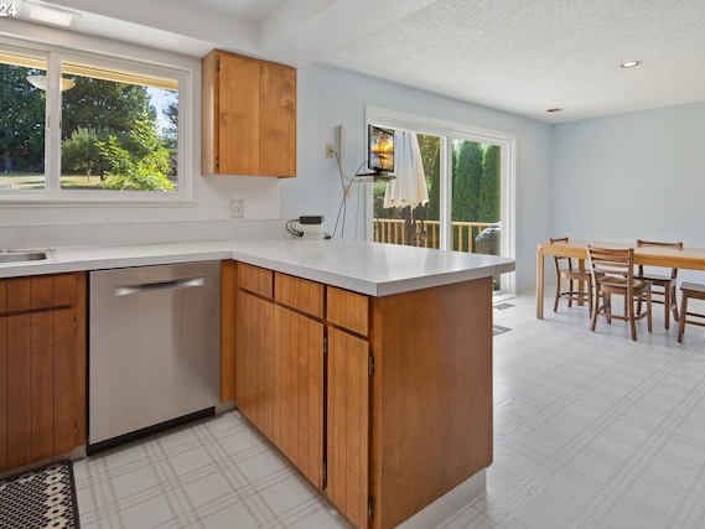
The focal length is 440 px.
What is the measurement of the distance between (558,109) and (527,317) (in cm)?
262

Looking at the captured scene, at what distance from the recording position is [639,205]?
5441 mm

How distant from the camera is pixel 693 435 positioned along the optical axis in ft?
7.04

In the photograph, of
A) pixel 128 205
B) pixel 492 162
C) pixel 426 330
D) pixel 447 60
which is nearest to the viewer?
pixel 426 330

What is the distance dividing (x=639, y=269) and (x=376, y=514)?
4.13 meters

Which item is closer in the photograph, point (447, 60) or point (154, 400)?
point (154, 400)

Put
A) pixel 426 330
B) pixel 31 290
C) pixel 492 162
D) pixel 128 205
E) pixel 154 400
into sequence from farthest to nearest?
pixel 492 162 > pixel 128 205 > pixel 154 400 > pixel 31 290 > pixel 426 330

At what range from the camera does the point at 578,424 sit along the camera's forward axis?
2.28 meters

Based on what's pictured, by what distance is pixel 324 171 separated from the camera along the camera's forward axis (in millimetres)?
3575

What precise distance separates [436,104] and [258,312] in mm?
3356

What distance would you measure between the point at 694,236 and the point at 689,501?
450 cm

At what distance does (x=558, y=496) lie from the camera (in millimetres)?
1705

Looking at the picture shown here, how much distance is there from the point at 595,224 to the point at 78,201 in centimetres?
590

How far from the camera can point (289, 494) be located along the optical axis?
173 cm

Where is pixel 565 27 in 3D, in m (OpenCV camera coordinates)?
(1.44, -1.59, 2.92)

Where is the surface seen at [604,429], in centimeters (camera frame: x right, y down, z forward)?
(129, 85, 222)

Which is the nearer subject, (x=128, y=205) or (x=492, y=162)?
(x=128, y=205)

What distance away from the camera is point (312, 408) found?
64.2 inches

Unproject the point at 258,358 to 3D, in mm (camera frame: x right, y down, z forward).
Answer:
(-449, 450, 2083)

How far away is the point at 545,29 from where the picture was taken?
9.67ft

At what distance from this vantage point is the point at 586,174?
587 cm

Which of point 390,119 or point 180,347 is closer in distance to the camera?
point 180,347

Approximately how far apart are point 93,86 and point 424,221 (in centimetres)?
319
